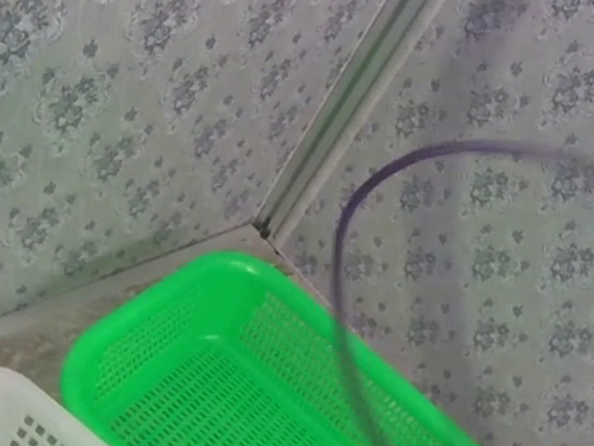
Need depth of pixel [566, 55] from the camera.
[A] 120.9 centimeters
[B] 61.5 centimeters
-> [B]
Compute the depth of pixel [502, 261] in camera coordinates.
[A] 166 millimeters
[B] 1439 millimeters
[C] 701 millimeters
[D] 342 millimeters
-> [C]
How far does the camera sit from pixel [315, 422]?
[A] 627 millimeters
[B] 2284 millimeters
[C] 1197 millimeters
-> [A]
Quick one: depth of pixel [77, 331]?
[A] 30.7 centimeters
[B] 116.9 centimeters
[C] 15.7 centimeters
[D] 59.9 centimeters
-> [D]
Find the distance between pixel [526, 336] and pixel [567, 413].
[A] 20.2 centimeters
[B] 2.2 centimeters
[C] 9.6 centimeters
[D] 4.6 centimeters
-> [C]
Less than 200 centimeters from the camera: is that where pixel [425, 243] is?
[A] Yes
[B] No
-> [A]
